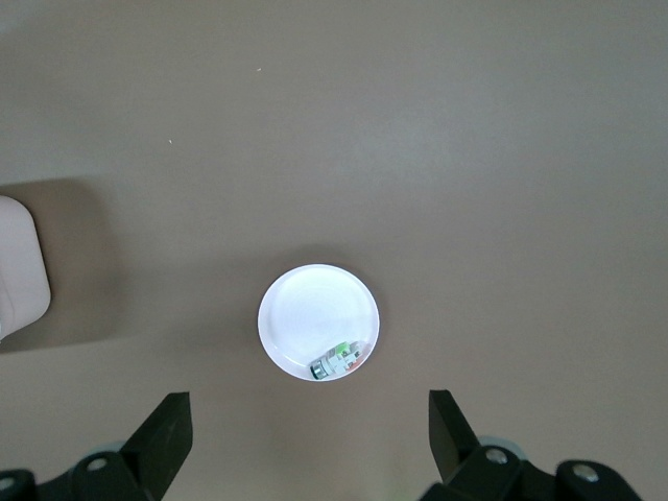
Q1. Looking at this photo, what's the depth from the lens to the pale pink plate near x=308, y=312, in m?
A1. 0.623

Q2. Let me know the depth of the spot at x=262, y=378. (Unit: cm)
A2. 64.3

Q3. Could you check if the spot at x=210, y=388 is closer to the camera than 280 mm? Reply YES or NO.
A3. NO

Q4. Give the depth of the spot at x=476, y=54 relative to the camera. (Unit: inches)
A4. 22.4

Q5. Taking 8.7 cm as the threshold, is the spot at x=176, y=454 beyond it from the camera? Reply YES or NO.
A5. YES

